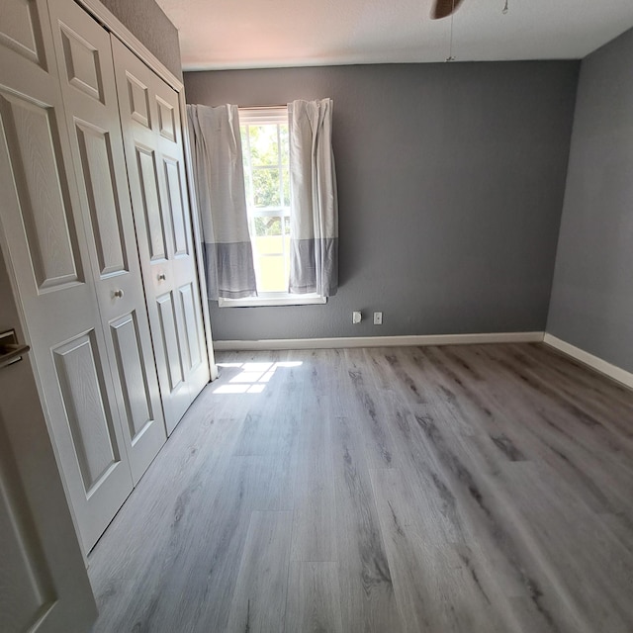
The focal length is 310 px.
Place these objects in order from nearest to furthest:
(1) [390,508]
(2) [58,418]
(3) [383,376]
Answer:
1. (2) [58,418]
2. (1) [390,508]
3. (3) [383,376]

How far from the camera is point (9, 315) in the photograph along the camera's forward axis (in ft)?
2.53

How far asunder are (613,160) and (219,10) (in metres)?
2.96

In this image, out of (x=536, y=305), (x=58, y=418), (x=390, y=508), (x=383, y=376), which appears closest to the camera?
(x=58, y=418)

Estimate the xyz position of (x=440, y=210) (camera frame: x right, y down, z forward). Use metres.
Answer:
(1.14, -0.98, 2.88)

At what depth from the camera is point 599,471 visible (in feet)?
5.11

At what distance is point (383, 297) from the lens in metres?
3.07

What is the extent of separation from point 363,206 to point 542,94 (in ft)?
5.73

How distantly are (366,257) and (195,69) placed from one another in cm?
212

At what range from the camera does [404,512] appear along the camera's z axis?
1366 millimetres

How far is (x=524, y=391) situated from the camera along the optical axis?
7.59ft

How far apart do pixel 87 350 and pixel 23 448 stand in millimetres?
535

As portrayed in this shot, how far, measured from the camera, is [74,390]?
117cm

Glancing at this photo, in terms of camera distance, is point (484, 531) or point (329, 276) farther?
point (329, 276)

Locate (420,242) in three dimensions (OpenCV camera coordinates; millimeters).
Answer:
(983, -694, 2955)

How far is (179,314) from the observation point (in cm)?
208

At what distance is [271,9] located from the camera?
1.90 meters

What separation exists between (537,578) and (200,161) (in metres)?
3.21

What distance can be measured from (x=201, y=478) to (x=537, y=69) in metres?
3.91

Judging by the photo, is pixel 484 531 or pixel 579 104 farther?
pixel 579 104

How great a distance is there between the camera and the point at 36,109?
3.37ft

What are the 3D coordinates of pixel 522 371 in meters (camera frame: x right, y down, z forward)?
(1.71, 0.46, 2.61)
